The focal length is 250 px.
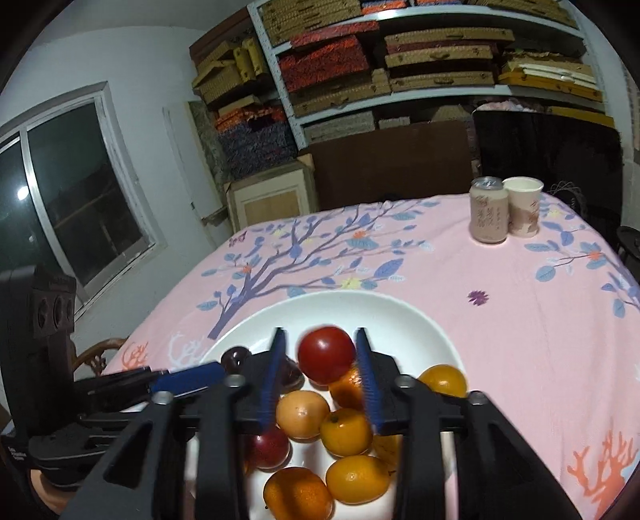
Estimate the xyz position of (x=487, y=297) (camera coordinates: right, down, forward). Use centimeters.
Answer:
(19.2, 2.9, 23.7)

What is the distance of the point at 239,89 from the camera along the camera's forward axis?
1.215m

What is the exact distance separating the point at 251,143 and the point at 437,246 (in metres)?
1.464

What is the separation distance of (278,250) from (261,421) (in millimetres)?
455

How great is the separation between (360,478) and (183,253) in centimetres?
150.5

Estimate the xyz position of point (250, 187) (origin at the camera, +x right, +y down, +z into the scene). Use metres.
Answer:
(-0.439, -0.529, 1.415)

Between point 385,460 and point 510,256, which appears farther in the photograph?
point 510,256

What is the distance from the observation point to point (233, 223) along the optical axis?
1.543 metres

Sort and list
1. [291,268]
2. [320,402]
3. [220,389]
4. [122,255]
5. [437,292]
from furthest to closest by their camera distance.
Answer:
[122,255] > [291,268] > [437,292] > [320,402] > [220,389]

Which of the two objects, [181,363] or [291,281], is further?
[291,281]

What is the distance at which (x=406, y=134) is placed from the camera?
1004 mm

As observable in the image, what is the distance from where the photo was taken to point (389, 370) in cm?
8.8

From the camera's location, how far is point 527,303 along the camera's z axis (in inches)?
8.02

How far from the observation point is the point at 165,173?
1158mm

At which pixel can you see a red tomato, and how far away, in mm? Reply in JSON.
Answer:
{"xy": [326, 353], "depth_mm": 170}

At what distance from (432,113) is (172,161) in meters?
1.489

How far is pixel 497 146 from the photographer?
77.3 cm

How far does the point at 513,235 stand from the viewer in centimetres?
30.8
